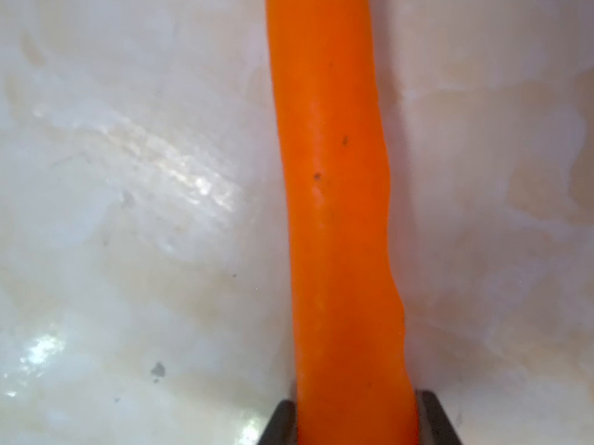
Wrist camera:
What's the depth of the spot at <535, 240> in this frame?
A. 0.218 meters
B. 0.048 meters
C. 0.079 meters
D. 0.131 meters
C
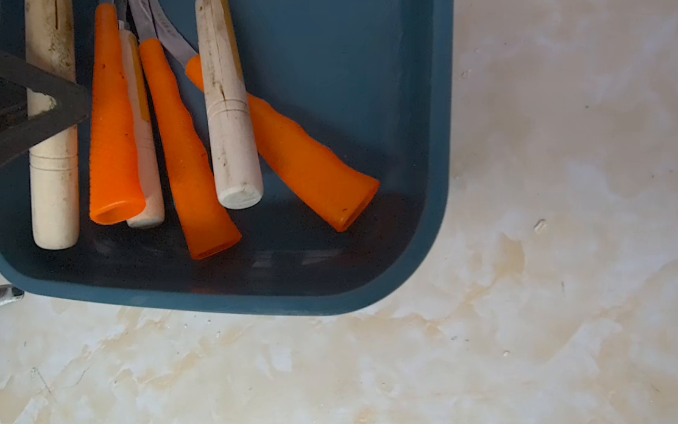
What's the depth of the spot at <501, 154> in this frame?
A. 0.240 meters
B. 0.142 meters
A
